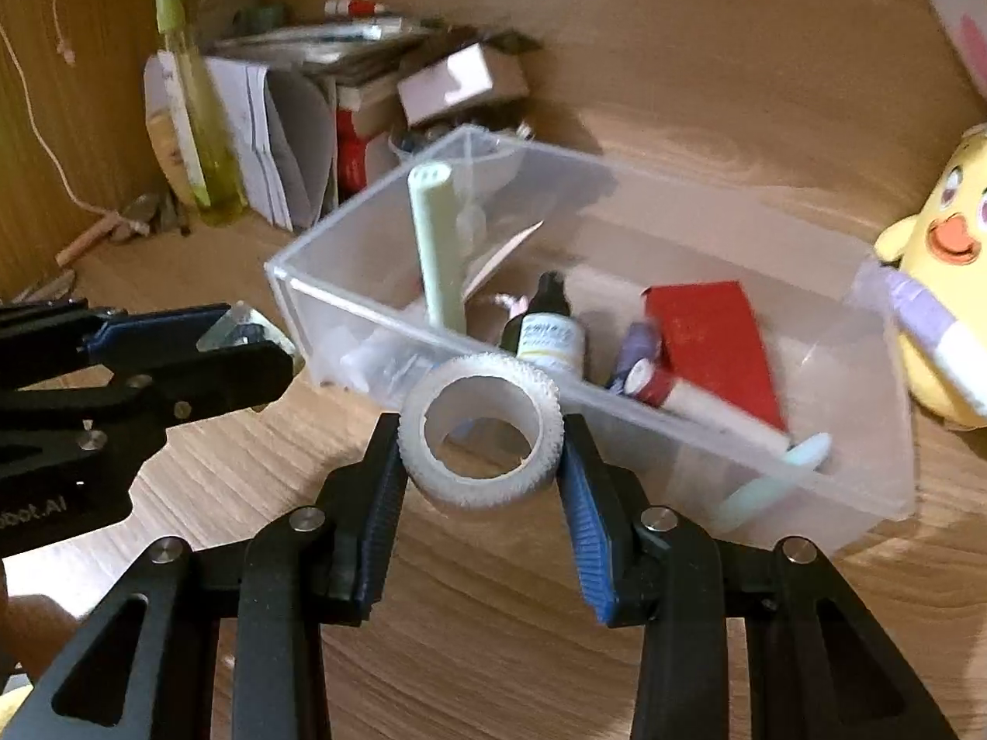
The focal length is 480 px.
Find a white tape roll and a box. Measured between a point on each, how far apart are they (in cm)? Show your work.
White tape roll: at (487, 385), depth ~ 12.2 cm
Box: at (475, 74), depth ~ 29.2 cm
Offset across the image ~ 17.8 cm
Depth offset = 29.2 - 12.2 = 17.0 cm
Straight-line distance = sqrt(offset across the image**2 + depth offset**2) = sqrt(17.8**2 + 17.0**2) = 24.6 cm
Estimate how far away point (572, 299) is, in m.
0.28
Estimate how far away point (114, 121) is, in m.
0.34
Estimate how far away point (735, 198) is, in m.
0.22
